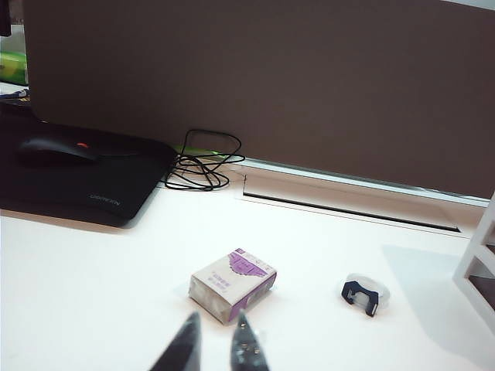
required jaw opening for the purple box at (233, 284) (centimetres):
7.6
